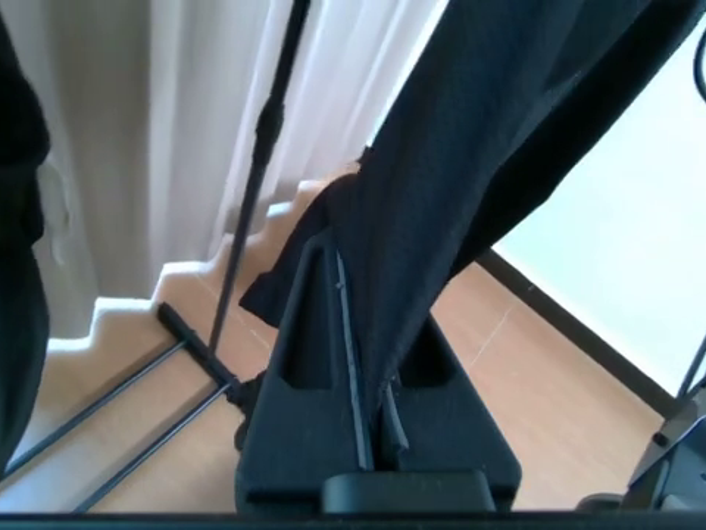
- Please tell me the depth of the spot at (47, 405) as seen from the camera.
- 1039 mm
- Distance of the spot at (196, 295) relative to the spot at (218, 449)?
- 429 mm
- Given the spot at (539, 442) and the spot at (218, 449), return the one farther from the camera.
- The spot at (539, 442)
- Does the camera see the spot at (150, 276) from a shorter distance than the spot at (584, 382)? True or false?
- True
- For this image, determine the depth of the spot at (34, 315).
- 424 mm
- What distance is the spot at (196, 295) from the camera at?
- 1321 mm
- Say how far the spot at (584, 382) is from the spot at (47, 405).
- 1560 mm
